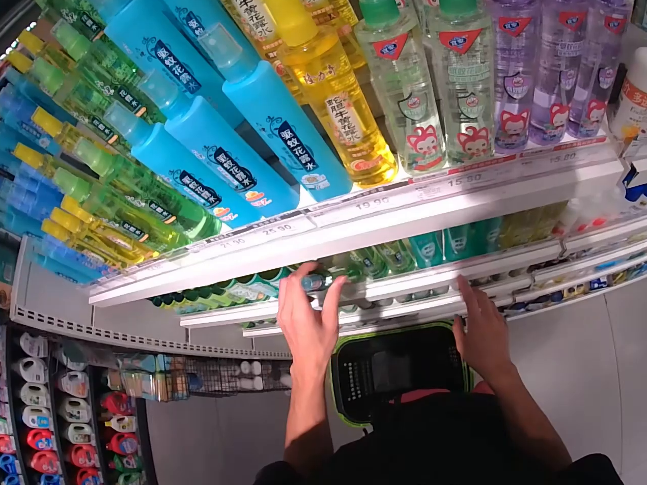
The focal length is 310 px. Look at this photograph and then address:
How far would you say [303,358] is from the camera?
1.342ft

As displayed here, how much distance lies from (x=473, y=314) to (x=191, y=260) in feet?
1.441

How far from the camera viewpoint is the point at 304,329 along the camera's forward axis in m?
0.399

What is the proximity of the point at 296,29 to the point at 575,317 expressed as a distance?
5.374 ft

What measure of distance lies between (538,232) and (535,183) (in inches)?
8.69

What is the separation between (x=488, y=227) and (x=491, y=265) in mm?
120

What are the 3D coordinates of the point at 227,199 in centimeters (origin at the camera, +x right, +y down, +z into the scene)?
(-10.0, -4.4, 31.2)

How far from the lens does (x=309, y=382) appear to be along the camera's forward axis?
1.336 ft

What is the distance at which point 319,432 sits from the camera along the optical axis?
0.401 meters

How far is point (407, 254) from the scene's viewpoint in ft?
1.620

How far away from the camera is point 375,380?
1.414 m

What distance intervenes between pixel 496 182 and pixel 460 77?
125 millimetres

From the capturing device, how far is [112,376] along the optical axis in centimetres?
87.7

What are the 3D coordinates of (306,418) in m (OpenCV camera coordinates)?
(-0.030, 0.253, 0.399)

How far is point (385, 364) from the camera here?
1460mm

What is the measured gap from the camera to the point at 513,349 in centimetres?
121.5

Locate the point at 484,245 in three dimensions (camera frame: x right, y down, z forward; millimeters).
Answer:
(266, 5, 468)

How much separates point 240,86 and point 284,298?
11.42 inches
